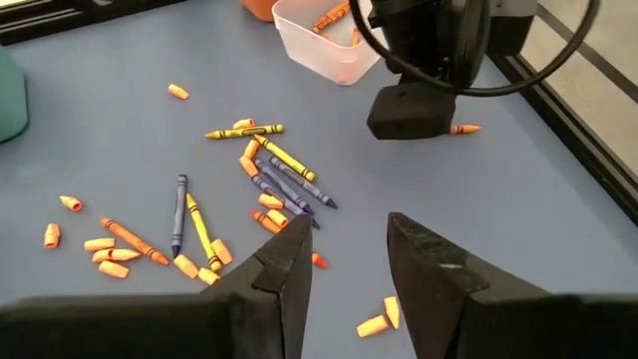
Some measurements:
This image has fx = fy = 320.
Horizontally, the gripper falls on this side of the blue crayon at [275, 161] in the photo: right
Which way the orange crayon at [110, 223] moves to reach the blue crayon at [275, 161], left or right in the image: right.
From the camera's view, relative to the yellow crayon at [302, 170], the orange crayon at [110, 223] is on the left.
